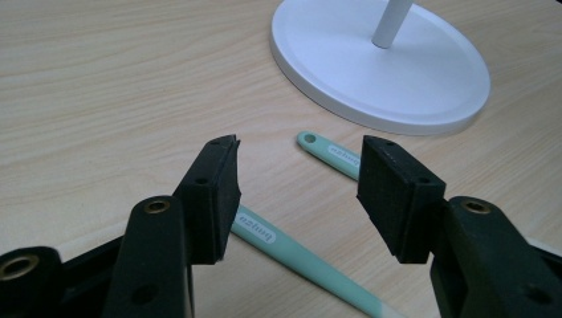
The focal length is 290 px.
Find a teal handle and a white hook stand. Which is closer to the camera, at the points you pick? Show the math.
Teal handle: pixel (255, 229), depth: about 15.4 cm
White hook stand: pixel (396, 76), depth: about 24.6 cm
Comparison: 15.4 < 24.6
Closer: teal handle
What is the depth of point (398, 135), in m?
0.220
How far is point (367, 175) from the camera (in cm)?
10.8
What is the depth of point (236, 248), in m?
0.154
